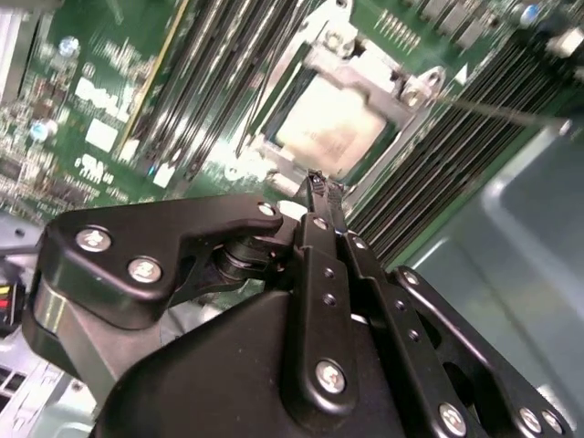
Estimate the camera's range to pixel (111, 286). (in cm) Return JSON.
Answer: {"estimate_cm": 6.5}
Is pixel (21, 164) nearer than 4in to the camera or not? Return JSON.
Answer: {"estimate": false}
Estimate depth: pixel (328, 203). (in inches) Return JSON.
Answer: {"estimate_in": 5.9}
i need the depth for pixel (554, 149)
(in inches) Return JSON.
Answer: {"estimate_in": 7.0}
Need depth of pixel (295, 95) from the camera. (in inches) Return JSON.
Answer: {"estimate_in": 6.7}
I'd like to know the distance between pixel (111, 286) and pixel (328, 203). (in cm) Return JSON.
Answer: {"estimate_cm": 9.9}
